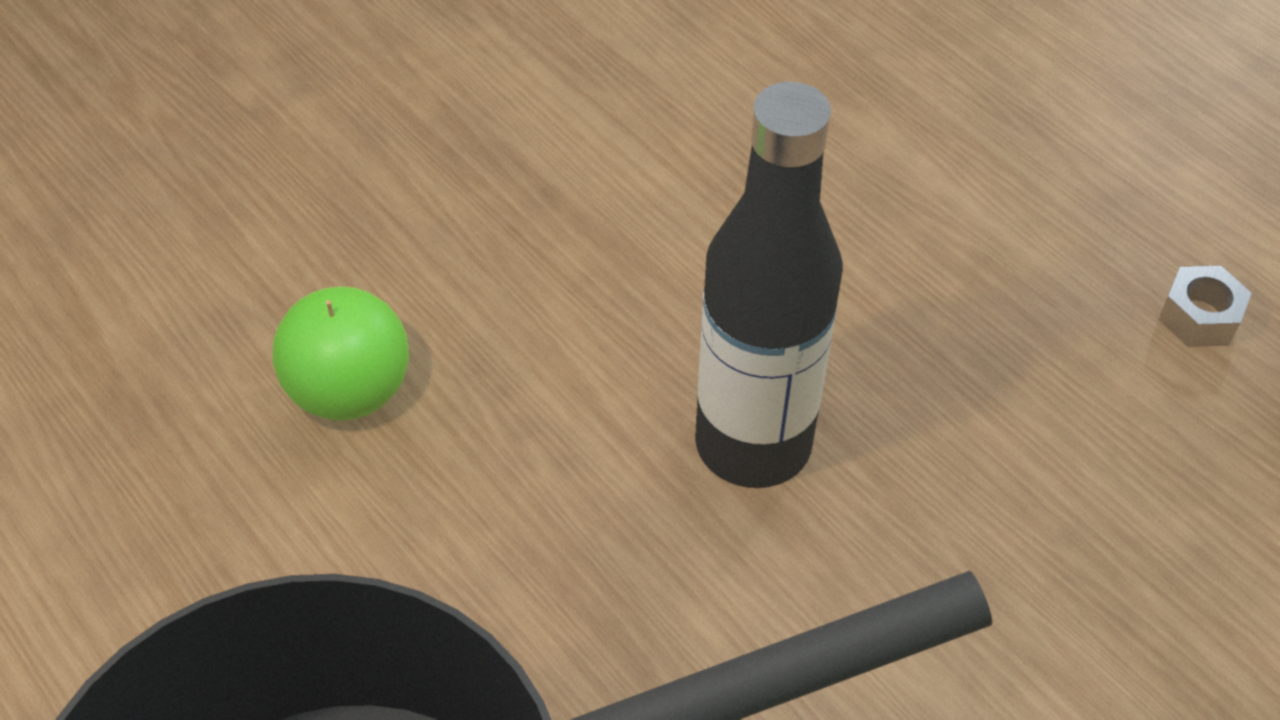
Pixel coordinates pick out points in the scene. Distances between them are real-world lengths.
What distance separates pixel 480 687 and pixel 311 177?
1.224ft

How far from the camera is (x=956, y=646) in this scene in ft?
2.385

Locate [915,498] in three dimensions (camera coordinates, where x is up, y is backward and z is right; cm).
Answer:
(-6.9, -77.5, 13.6)

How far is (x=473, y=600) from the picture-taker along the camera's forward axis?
74.0 centimetres

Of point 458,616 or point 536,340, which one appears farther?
point 536,340

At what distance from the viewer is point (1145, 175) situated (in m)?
0.906

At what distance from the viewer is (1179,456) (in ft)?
2.593

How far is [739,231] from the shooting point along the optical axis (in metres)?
0.655

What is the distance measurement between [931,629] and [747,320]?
6.38 inches

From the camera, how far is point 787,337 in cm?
67.9

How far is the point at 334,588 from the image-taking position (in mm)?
621

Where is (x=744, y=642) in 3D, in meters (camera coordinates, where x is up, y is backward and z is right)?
(-0.131, -0.727, 0.049)

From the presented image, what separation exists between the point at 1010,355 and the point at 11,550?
51.3 cm

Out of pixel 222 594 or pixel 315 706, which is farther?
pixel 315 706

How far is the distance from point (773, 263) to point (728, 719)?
0.189m

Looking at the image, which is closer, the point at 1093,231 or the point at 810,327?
the point at 810,327

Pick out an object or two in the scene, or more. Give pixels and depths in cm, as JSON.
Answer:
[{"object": "bottle", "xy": [770, 300], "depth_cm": 66.2}]

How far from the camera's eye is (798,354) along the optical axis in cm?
69.2
